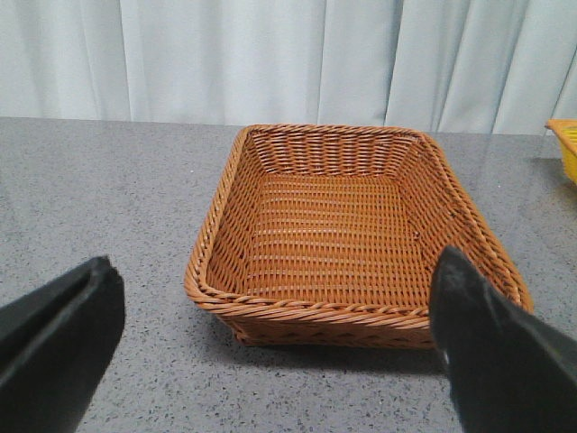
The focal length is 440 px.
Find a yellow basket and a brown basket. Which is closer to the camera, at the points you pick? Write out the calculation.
Yellow basket: at (563, 128), depth ≈ 60.0 cm
Brown basket: at (329, 225), depth ≈ 48.0 cm
Depths: 48.0 < 60.0
Closer to the camera: brown basket
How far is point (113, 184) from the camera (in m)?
0.564
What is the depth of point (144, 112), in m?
0.744
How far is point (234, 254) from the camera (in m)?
0.394
